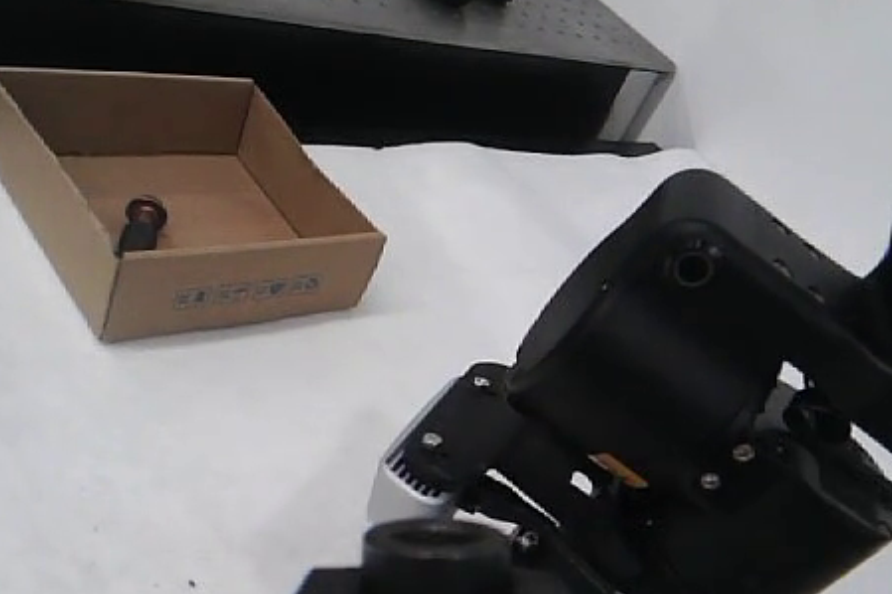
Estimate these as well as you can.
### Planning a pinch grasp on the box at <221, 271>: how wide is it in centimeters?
approx. 17.1 cm

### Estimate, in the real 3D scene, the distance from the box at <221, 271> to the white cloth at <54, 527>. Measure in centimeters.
approx. 14.4 cm

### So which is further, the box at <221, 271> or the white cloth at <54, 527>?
the box

